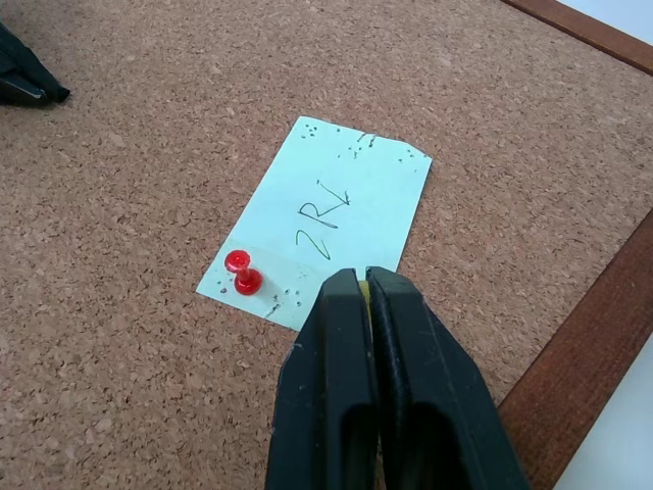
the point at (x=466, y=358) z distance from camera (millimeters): 68
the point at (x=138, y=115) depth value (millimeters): 146
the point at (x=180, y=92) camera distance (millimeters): 154
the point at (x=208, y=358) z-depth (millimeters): 103
